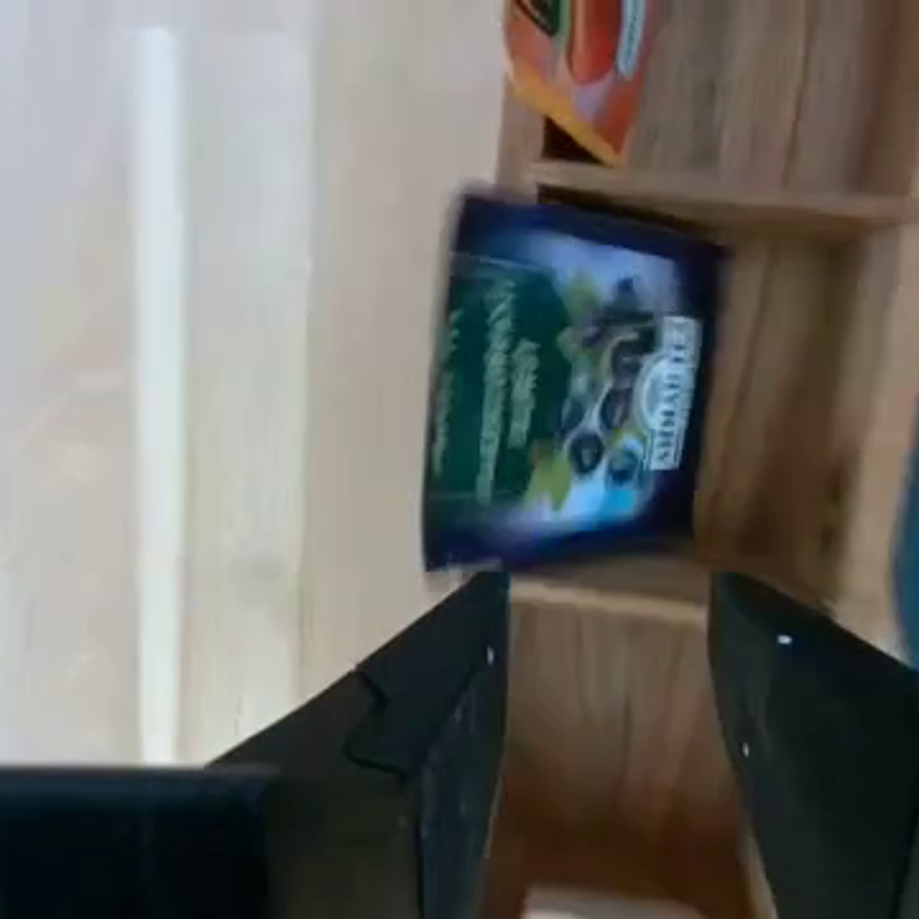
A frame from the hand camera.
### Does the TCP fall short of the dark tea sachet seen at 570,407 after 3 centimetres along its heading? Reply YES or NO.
YES

